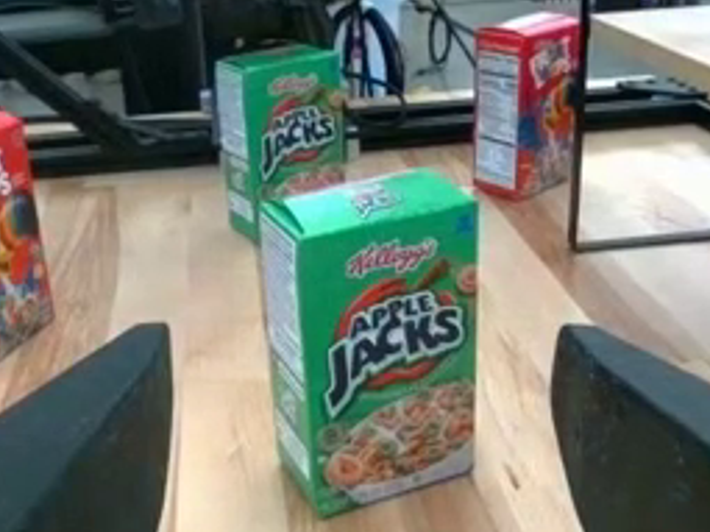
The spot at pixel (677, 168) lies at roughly 71.9 cm from the camera.
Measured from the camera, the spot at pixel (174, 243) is 59.2 cm away.
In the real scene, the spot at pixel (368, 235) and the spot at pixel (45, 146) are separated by 52.4 cm, point to point.
